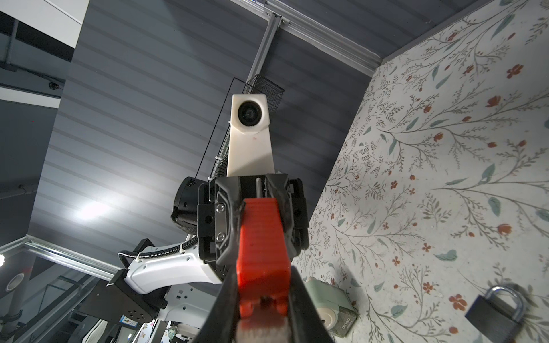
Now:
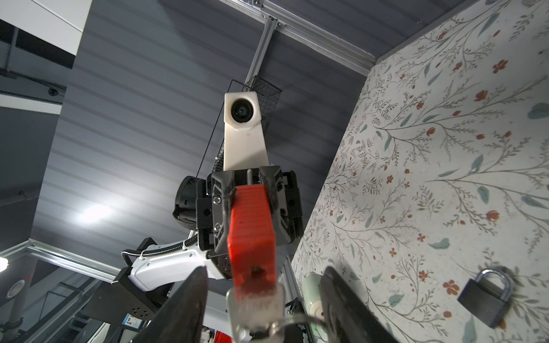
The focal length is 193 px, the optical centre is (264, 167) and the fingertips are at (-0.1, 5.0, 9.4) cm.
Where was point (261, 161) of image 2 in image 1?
[267, 167]
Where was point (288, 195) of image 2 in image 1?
[294, 204]
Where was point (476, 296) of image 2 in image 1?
[486, 314]
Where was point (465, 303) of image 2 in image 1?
[473, 321]
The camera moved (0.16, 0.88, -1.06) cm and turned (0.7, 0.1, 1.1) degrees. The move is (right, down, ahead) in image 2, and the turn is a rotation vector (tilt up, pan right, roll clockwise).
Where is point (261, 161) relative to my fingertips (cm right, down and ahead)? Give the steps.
Match in image 1: (267, 167)
Lens distortion: small
Without the rotation = (267, 167) rotated by (-0.7, -0.1, -1.1) degrees = (267, 169)
Disparity in y = 169 - 161 = 8 px, too small to triangulate
Estimated depth ≈ 20.3 cm
Right of the camera = (x - centre x) * depth / focal length = (261 - 264) * 20.3 / 193 = -0.3 cm
Down from the camera = (y - centre y) * depth / focal length = (161 - 167) * 20.3 / 193 = -0.6 cm
From the fingertips = (right, down, depth) - fingertips = (-0.3, -0.6, 20.3) - (-0.1, 5.0, 9.4) = (-0.2, -5.6, 10.9) cm
Between the fingers? no
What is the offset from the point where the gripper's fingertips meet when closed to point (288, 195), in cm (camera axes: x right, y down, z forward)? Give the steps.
Match in image 1: (294, 204)
Lens distortion: small
Without the rotation = (294, 204) rotated by (-0.7, -0.1, -1.1) degrees = (294, 206)
Disparity in y = 206 - 195 = 11 px
Pixels from centre = 206 - 167 = 39 px
Depth = (focal length * move down - pixels from centre * move ahead) / disparity = (193 * 0.88 - 39 * (-1.06)) / 11 = (169.84 - (-41.34)) / 11 = 211.18 / 11 = 19.2 cm
Right of the camera ≈ 2.3 cm
Down from the camera ≈ 2.6 cm
From the fingertips = (right, down, depth) - fingertips = (2.3, 2.6, 19.2) - (-0.1, 5.0, 9.4) = (2.4, -2.4, 9.8) cm
Between the fingers? no
